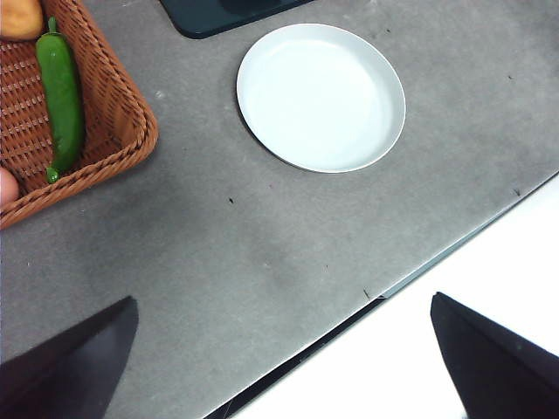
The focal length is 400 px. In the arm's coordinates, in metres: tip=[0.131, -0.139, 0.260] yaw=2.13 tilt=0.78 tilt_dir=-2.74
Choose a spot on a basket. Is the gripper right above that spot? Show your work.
Basket: pixel (120, 126)
Spot straight below the gripper: (245, 355)
Offset right in the image: about -0.121 m
Offset up in the image: about 0.190 m
Image right, in the arm's axes = (cos(yaw), sin(yaw)) = (cos(2.13), sin(2.13)) = (-0.531, 0.848)
Image up, in the arm's axes = (-sin(yaw), cos(yaw)) = (-0.848, -0.531)
Move = offset right * image right + offset up * image up = -0.121 * (-0.531, 0.848) + 0.190 * (-0.848, -0.531) = (-0.097, -0.203) m
Target = tip + move = (0.131, -0.139) + (-0.097, -0.203) = (0.034, -0.342) m
Distance to move = sqrt((-0.097)^2 + (-0.203)^2) = 0.225 m
Lined up (within 0.02 m)? 0.225 >= 0.02, so no
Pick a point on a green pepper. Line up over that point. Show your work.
Green pepper: pixel (55, 57)
Spot straight below the gripper: (245, 355)
Offset right in the image: about -0.183 m
Offset up in the image: about 0.248 m
Image right, in the arm's axes = (cos(yaw), sin(yaw)) = (cos(2.13), sin(2.13)) = (-0.531, 0.848)
Image up, in the arm's axes = (-sin(yaw), cos(yaw)) = (-0.848, -0.531)
Move = offset right * image right + offset up * image up = -0.183 * (-0.531, 0.848) + 0.248 * (-0.848, -0.531) = (-0.113, -0.287) m
Target = tip + move = (0.131, -0.139) + (-0.113, -0.287) = (0.018, -0.426) m
Distance to move = sqrt((-0.113)^2 + (-0.287)^2) = 0.308 m
Lined up before moving (within 0.02 m)? 0.308 >= 0.02, so no
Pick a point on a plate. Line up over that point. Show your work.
Plate: pixel (320, 98)
Spot straight below the gripper: (245, 355)
Offset right in the image: about 0.073 m
Offset up in the image: about 0.269 m
Image right, in the arm's axes = (cos(yaw), sin(yaw)) = (cos(2.13), sin(2.13)) = (-0.531, 0.848)
Image up, in the arm's axes = (-sin(yaw), cos(yaw)) = (-0.848, -0.531)
Move = offset right * image right + offset up * image up = 0.073 * (-0.531, 0.848) + 0.269 * (-0.848, -0.531) = (-0.267, -0.081) m
Target = tip + move = (0.131, -0.139) + (-0.267, -0.081) = (-0.136, -0.220) m
Distance to move = sqrt((-0.267)^2 + (-0.081)^2) = 0.279 m
Lined up before moving (within 0.02 m)? 0.279 >= 0.02, so no
